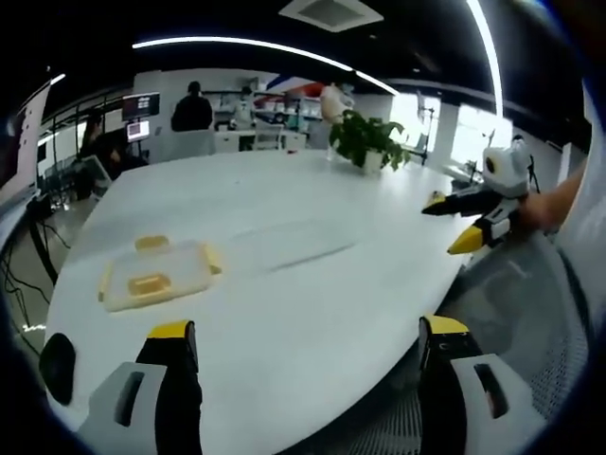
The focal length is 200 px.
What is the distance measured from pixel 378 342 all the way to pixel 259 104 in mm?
5112

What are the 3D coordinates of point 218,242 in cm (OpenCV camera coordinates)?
(-15.2, 2.3, 31.8)

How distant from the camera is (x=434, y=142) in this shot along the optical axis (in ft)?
13.318

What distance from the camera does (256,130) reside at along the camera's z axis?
2.754 meters

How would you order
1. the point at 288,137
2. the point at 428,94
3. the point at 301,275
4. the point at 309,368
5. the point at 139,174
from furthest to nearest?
the point at 428,94 → the point at 288,137 → the point at 139,174 → the point at 301,275 → the point at 309,368

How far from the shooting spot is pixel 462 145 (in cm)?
347.4

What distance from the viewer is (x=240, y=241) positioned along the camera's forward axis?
1.075 feet

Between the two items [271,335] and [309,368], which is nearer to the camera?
[309,368]

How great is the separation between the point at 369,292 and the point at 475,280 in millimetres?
231

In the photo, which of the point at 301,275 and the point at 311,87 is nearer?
the point at 301,275

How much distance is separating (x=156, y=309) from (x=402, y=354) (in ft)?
0.955

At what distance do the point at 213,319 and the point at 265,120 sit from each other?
4.800 m

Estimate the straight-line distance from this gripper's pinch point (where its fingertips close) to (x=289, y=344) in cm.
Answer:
8.9

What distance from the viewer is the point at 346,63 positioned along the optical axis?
357.8cm

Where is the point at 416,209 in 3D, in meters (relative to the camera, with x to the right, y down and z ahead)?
(0.345, -0.063, 0.574)

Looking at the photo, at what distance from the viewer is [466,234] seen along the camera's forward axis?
18.9cm

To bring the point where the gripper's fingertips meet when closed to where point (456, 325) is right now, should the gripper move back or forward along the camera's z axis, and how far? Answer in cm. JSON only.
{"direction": "back", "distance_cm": 4.7}

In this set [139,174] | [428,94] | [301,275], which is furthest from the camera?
[428,94]

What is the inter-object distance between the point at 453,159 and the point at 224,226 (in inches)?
208.26

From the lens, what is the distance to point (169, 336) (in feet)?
0.234

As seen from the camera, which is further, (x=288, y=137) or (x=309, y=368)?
(x=288, y=137)

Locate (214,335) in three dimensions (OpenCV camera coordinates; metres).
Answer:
(-0.098, 0.112, 0.174)

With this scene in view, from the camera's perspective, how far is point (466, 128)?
3280 mm

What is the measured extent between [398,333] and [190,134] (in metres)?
1.352

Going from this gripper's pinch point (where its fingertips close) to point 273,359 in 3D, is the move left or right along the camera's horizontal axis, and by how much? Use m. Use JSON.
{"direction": "left", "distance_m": 0.031}

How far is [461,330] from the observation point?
0.071 metres

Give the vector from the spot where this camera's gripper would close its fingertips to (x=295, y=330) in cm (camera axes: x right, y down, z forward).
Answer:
(-1.0, 5.8, 7.2)
